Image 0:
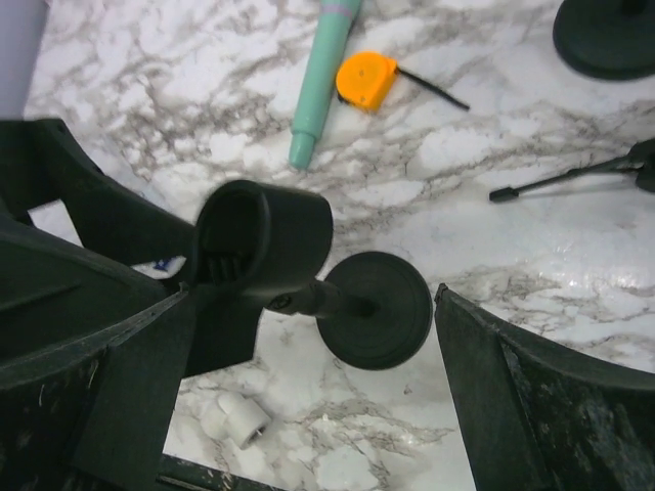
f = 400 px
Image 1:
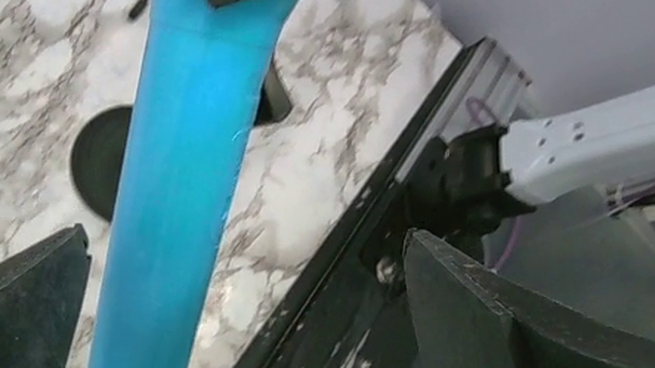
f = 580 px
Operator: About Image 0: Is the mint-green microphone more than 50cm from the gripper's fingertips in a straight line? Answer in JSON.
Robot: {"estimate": false}
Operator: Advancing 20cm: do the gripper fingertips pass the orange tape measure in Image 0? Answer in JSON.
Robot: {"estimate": false}
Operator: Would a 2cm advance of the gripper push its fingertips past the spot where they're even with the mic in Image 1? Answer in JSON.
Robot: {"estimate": false}
